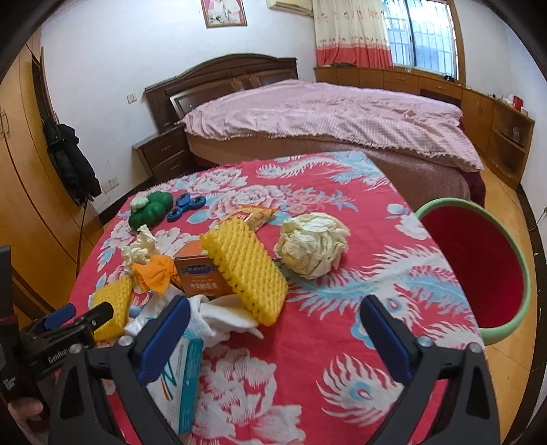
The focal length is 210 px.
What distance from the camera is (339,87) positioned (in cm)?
172.8

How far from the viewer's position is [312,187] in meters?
0.310

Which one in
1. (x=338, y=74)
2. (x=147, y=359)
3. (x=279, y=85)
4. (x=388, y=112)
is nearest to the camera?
(x=147, y=359)

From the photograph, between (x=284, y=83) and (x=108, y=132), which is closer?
(x=108, y=132)

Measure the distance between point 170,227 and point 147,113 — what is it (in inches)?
74.53

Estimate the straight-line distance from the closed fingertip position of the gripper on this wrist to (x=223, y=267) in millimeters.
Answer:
42

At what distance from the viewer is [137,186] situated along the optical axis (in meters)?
1.683

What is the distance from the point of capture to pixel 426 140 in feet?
1.653

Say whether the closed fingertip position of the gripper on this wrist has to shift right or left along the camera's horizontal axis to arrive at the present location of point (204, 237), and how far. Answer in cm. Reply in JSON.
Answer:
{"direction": "left", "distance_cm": 5.1}

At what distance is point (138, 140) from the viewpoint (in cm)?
148.9

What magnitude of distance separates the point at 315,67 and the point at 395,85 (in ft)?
4.393

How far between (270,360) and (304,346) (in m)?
0.029

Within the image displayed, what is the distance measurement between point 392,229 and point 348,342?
14.5cm

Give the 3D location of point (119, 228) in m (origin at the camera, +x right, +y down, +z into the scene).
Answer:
(-0.316, -0.020, 0.344)

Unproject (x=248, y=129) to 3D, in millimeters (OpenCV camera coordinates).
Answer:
(-141, -573, 1003)

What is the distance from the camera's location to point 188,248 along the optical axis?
0.585 feet

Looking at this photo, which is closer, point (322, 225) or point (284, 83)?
point (322, 225)

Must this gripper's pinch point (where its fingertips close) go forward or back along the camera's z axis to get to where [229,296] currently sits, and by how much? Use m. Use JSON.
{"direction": "forward", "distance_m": 0.031}

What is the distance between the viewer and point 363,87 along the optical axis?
7.320 ft

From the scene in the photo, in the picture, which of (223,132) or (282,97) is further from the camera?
(282,97)

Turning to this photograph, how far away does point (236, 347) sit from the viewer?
0.158 m

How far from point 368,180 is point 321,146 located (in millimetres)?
528

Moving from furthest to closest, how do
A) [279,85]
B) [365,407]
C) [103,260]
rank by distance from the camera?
1. [279,85]
2. [103,260]
3. [365,407]

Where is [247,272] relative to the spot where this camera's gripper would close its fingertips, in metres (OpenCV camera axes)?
(-0.020, -0.012, 0.016)

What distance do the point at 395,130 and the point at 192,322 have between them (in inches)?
31.64

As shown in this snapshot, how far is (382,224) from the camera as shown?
0.754 ft

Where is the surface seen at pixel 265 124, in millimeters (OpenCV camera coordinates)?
(-47, -581, 962)
